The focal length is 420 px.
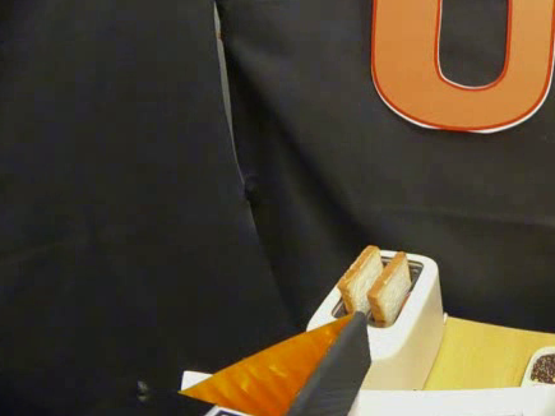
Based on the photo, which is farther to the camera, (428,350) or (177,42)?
(177,42)

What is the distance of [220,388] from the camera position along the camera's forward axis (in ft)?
0.378

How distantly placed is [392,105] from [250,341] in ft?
2.037

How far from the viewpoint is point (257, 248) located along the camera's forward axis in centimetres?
80.6

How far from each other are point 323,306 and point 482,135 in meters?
0.342

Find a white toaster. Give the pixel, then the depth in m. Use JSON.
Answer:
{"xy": [408, 322], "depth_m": 0.432}

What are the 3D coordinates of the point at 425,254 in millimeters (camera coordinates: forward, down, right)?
(644, 91, 241)

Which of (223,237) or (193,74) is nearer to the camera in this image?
(193,74)

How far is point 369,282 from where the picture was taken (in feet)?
1.591

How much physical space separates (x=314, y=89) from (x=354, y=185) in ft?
0.612

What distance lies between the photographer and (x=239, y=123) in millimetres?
720

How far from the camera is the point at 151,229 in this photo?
681 millimetres

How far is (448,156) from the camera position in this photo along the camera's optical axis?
0.548 meters

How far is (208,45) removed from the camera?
63.1cm

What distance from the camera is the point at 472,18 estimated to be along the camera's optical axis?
440 millimetres

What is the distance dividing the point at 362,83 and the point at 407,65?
77mm

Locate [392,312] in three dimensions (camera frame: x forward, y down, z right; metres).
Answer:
(0.441, 0.136, 0.121)
